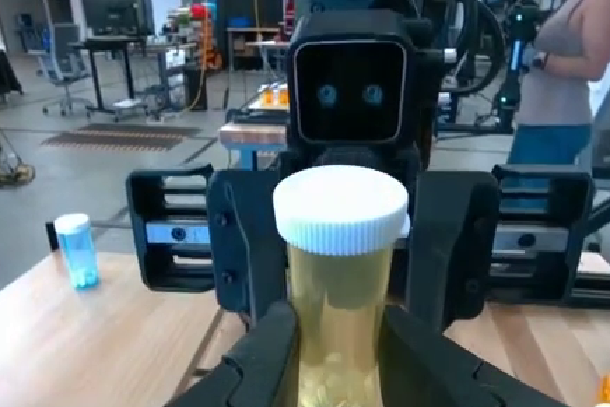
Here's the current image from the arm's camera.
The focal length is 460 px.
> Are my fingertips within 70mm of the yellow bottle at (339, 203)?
Yes.
